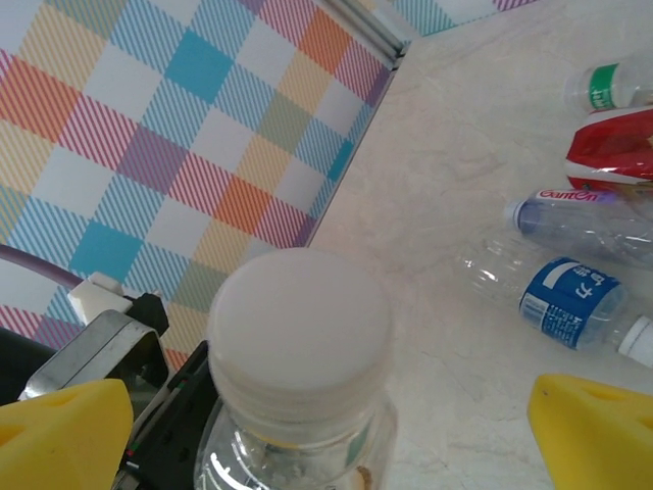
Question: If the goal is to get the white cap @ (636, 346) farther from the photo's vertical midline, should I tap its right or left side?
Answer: Left.

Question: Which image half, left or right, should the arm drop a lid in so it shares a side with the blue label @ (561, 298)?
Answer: Right.

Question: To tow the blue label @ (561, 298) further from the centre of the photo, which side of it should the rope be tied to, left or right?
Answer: Right.

